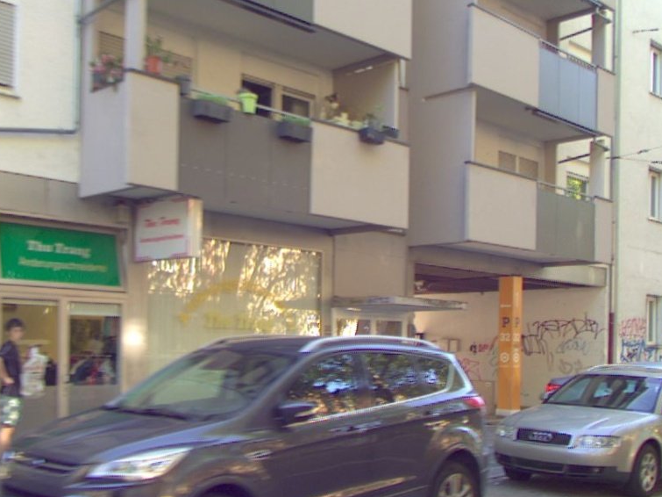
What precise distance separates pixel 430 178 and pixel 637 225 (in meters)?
9.76

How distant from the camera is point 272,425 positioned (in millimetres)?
5806

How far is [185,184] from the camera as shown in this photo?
1155 centimetres

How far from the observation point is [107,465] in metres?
5.11

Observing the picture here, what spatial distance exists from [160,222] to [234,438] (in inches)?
281

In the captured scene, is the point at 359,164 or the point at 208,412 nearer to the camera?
the point at 208,412

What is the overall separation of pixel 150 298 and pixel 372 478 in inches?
283

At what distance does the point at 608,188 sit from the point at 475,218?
28.9 feet

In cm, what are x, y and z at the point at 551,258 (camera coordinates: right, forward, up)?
(518, 2196, -29)

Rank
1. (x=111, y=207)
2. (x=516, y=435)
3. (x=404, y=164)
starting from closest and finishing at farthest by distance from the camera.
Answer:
(x=516, y=435)
(x=111, y=207)
(x=404, y=164)

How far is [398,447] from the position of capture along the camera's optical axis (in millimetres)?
6730

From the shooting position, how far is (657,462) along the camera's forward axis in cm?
1052

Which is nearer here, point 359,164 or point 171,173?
point 171,173

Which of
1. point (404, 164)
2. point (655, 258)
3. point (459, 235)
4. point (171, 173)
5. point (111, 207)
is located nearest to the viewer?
point (171, 173)

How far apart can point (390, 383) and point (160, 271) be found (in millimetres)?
6848

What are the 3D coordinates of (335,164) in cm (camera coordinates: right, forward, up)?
(2, 1383, 123)

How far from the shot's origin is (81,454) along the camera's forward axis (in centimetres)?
510

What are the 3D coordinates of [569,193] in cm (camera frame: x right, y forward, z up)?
(570, 2264, 122)

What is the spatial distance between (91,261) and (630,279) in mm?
16751

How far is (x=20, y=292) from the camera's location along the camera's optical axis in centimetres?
1116

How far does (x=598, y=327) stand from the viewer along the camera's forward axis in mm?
24185

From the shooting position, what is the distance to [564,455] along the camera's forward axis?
10.1 metres

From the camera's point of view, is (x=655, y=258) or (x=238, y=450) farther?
(x=655, y=258)
